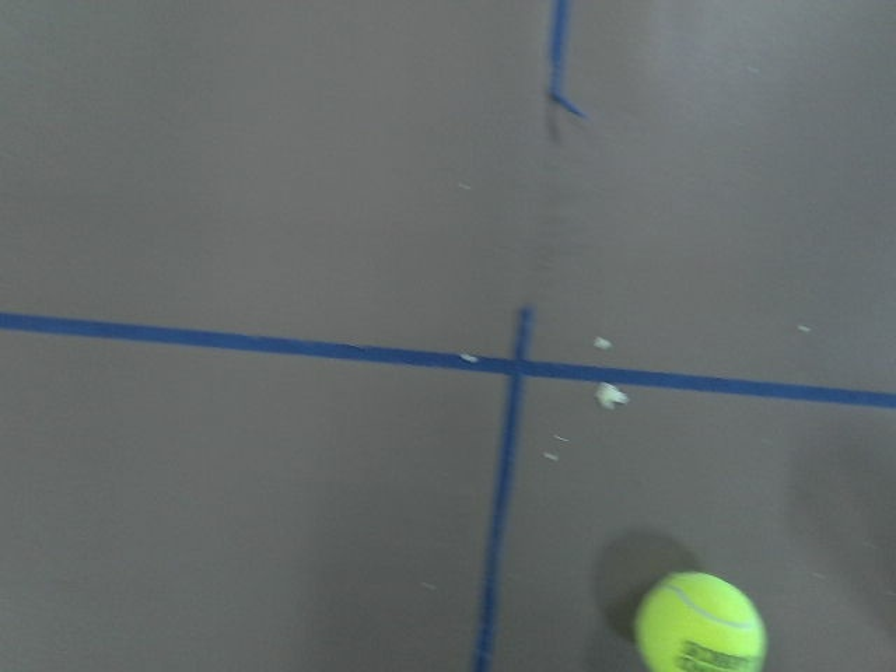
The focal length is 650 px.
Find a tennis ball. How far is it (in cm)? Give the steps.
Position in the image: (697, 623)
Endpoints: (636, 622), (762, 622)
Apparent size = 762 - 636 = 126 px
Real size ≈ 7.1 cm
Depth = focal length × real size / apparent size = 650 × 7.1 / 126 = 36.6 cm
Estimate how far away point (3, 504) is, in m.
0.39
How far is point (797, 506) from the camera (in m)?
0.42
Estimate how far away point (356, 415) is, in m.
0.40
